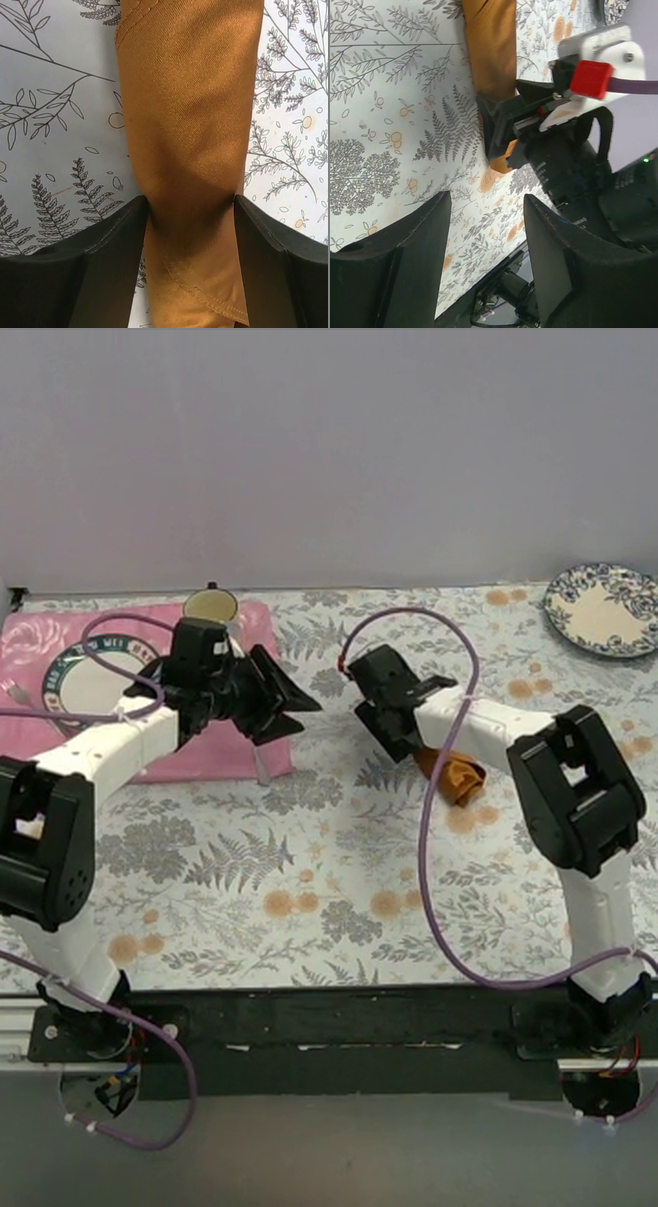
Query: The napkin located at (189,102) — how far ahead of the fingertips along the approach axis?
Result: 1.0 centimetres
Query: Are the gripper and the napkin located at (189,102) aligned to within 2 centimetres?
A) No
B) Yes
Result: A) No
